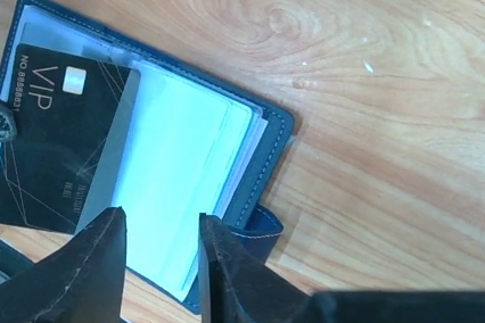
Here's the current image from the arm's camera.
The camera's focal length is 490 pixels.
The longest visible dimension of the black credit card near (x=72, y=91) is 8.1 centimeters.
Straight-line distance, the card holder near (x=253, y=221) to the black credit card near (x=72, y=91): 9.6 centimeters.
The black credit card near (x=72, y=91) is roughly 4.7 centimeters across.
